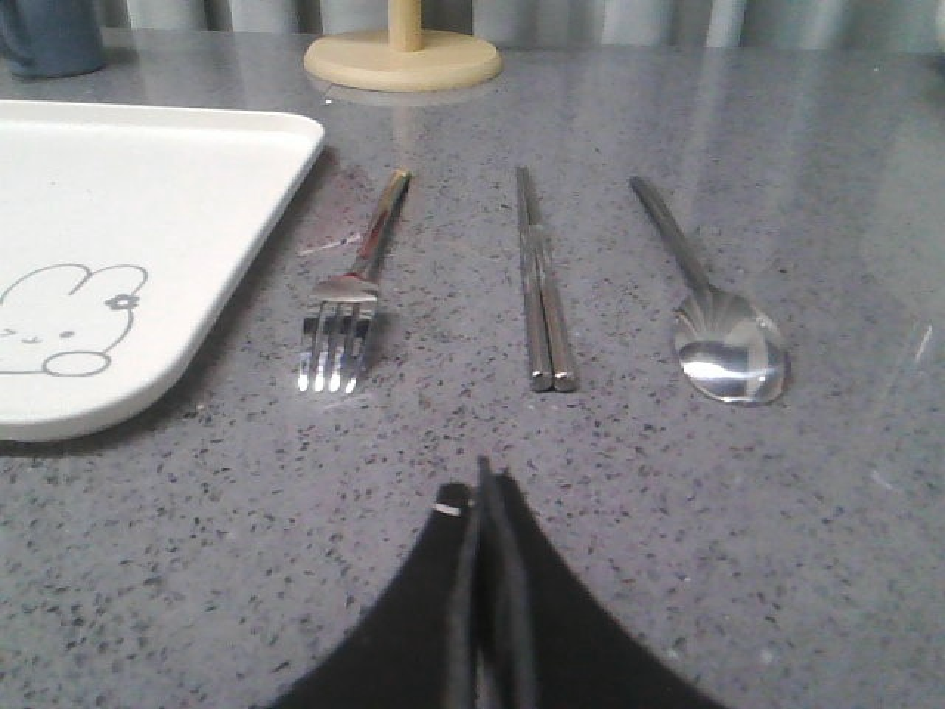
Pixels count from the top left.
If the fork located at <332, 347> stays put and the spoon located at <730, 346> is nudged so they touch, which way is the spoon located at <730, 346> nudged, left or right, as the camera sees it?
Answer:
Left
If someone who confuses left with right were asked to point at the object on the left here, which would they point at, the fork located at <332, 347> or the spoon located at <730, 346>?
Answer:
The spoon
